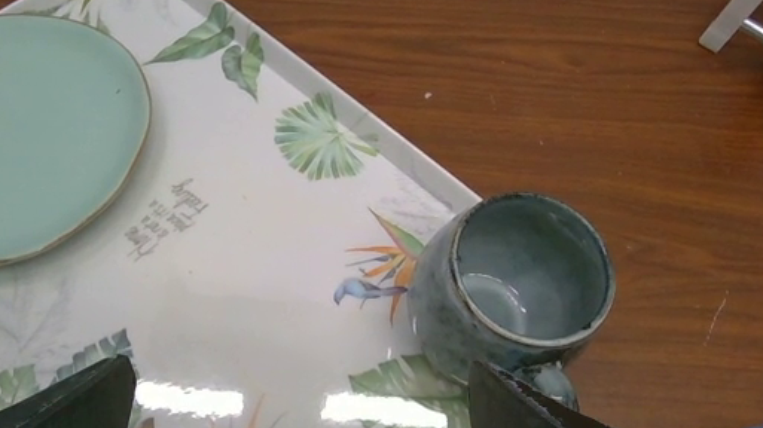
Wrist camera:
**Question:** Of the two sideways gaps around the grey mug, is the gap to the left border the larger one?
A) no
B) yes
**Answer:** B

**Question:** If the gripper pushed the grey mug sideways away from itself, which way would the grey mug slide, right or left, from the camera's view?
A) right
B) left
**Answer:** A

